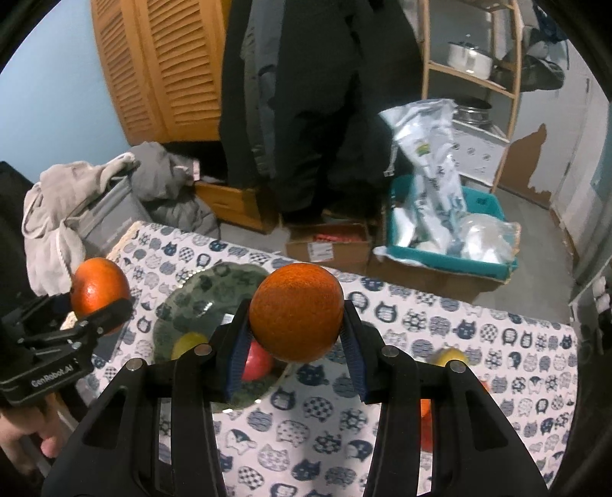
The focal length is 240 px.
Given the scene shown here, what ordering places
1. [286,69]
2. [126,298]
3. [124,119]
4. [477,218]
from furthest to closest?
[124,119], [477,218], [286,69], [126,298]

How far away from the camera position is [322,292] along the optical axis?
0.09 metres

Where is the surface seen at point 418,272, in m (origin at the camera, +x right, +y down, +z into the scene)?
(0.279, 0.056, 0.484)

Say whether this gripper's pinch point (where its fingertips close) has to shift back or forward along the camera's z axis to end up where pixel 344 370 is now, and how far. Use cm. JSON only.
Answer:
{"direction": "forward", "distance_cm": 16.1}

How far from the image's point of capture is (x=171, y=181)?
0.75 meters

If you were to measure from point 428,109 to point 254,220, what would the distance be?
732mm

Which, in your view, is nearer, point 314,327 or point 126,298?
point 314,327

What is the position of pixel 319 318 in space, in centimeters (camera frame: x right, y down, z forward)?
(0.9, 2.8, 9.0)

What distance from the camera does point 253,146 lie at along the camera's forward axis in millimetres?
568

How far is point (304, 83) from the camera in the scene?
0.39m

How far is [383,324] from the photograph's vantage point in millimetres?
334

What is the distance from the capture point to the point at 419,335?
315mm

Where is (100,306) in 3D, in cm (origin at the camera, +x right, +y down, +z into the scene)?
(-14.5, 4.4, 12.6)

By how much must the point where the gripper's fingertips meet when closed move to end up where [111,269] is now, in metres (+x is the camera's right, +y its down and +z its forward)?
(-0.148, -0.019, 0.017)

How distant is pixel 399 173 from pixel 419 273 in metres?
0.28

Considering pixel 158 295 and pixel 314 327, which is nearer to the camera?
pixel 314 327

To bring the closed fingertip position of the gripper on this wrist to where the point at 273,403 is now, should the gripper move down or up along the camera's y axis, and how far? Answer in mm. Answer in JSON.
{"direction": "down", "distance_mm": 177}

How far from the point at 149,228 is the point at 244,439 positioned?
1.704 feet

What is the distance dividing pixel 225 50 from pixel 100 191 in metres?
0.55

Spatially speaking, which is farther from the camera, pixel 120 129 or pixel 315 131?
pixel 120 129

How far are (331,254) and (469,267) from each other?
0.42m

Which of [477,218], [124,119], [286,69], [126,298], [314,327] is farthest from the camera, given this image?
[124,119]

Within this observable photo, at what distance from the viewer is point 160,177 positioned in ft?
2.35

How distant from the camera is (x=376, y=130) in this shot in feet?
1.50

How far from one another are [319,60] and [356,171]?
0.965ft

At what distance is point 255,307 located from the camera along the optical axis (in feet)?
0.32

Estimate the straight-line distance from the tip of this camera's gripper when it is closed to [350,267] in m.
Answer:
0.66
